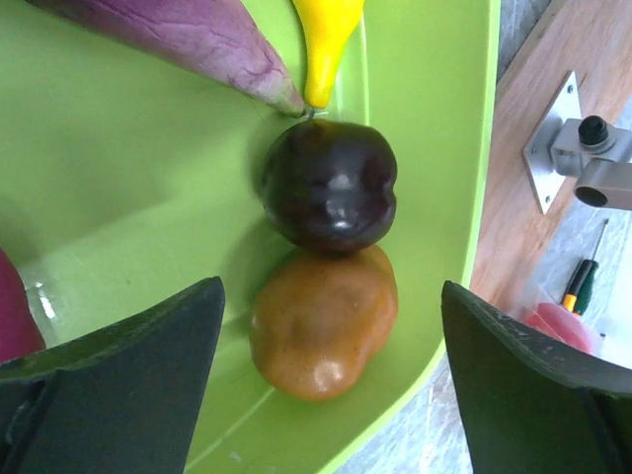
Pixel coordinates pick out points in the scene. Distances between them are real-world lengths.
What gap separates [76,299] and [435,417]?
1.207 ft

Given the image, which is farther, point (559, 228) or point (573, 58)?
point (559, 228)

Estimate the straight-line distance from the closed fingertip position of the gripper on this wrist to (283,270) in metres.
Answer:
0.06

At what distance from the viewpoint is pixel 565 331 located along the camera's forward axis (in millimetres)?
391

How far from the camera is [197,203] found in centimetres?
19.6

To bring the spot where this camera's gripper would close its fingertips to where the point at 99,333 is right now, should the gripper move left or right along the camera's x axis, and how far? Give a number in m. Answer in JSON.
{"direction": "left", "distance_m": 0.054}

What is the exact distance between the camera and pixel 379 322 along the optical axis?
7.92 inches

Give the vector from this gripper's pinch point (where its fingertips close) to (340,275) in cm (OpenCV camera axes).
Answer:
(0.6, -0.1, 4.8)

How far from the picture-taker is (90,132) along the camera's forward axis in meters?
0.16

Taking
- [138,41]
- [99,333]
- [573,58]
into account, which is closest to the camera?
[99,333]

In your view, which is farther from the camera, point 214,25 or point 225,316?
point 225,316

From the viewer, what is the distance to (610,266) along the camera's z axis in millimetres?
715

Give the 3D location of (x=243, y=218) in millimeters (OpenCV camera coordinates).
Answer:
(-35, -9, 213)

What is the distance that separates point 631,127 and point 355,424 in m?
0.63

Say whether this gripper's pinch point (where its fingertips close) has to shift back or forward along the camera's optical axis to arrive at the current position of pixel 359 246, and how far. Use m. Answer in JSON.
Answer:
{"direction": "forward", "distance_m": 0.047}

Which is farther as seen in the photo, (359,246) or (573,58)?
(573,58)

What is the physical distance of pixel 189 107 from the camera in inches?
7.15

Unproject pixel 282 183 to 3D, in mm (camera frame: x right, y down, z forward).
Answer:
(-13, -23, 182)

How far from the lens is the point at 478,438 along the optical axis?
10.4cm

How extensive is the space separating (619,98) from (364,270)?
47.5cm

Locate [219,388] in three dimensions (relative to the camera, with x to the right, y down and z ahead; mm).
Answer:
(-48, 76, 218)

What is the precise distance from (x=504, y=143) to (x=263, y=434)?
27.8 cm

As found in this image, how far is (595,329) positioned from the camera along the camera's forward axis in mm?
785

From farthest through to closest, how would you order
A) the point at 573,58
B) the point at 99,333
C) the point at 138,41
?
the point at 573,58 → the point at 138,41 → the point at 99,333

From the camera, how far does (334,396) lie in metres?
0.20
